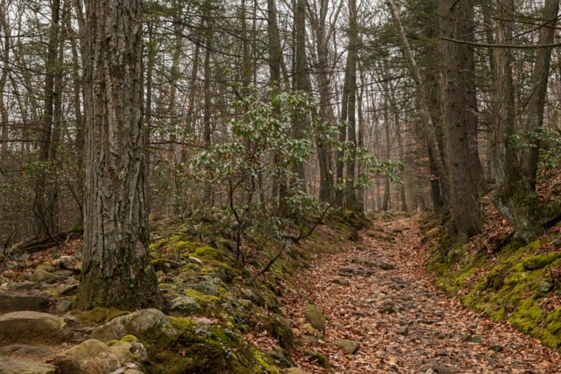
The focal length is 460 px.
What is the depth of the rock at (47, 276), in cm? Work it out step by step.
Endpoints: (32, 273), (59, 279)
Physical size ≈ 34.1 cm
Apparent size = sqrt((59 - 32)^2 + (279 - 273)^2) = 28 px
Distance = focal length * physical size / apparent size = 460 * 34.1 / 28 = 560.2 cm
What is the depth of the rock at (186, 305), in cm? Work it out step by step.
Endpoints: (168, 305), (199, 305)
Physical size ≈ 32.3 cm
Apparent size = 199 - 168 = 31 px
Distance = focal length * physical size / apparent size = 460 * 32.3 / 31 = 479.3 cm
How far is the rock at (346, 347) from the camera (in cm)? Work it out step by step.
Endpoints: (332, 342), (359, 349)
Physical size ≈ 39.7 cm
Apparent size = sqrt((359 - 332)^2 + (349 - 342)^2) = 28 px
Distance = focal length * physical size / apparent size = 460 * 39.7 / 28 = 652.2 cm
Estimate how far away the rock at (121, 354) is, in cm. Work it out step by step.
Endpoints: (118, 341), (125, 364)
Physical size ≈ 18.3 cm
Apparent size = sqrt((125 - 118)^2 + (364 - 341)^2) = 24 px
Distance = focal length * physical size / apparent size = 460 * 18.3 / 24 = 350.8 cm
